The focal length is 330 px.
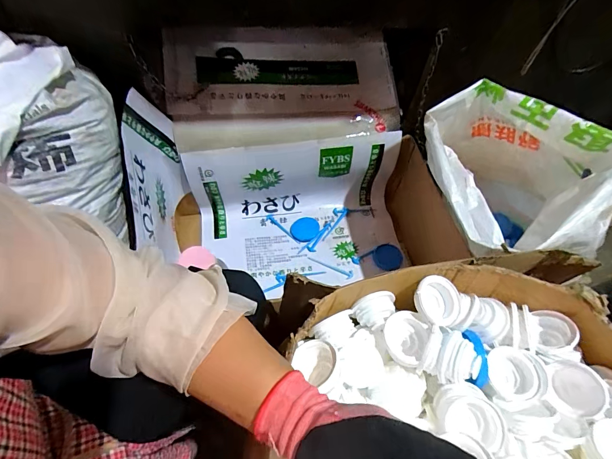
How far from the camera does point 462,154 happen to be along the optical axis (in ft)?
3.042

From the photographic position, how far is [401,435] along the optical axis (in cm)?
21.6

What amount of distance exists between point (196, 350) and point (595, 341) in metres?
0.588

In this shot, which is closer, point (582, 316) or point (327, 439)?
point (327, 439)

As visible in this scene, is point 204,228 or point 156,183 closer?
point 156,183

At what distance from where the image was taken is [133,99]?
2.126 feet

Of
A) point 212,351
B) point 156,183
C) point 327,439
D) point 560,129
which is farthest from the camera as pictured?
point 156,183

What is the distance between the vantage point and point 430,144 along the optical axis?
2.430 ft

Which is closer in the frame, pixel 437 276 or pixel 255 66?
pixel 437 276

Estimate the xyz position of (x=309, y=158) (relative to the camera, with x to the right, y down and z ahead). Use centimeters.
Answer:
(0.8, -18.0, 85.2)

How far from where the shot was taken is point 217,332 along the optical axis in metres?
0.298

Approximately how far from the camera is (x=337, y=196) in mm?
1009

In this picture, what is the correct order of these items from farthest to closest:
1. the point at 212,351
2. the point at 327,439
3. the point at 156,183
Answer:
the point at 156,183
the point at 212,351
the point at 327,439

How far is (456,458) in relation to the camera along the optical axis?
20.6cm

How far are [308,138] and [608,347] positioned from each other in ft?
2.245

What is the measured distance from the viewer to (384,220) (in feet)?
3.218

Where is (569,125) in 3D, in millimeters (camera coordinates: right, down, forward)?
(513, -203, 651)

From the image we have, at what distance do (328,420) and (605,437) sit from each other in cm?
45.3

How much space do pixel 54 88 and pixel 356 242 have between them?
2.415ft

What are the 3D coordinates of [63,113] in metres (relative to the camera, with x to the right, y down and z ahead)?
(-0.375, -0.179, 0.517)

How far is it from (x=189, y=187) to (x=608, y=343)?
88.9 cm

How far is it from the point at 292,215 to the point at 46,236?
77.4cm

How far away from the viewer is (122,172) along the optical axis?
660mm
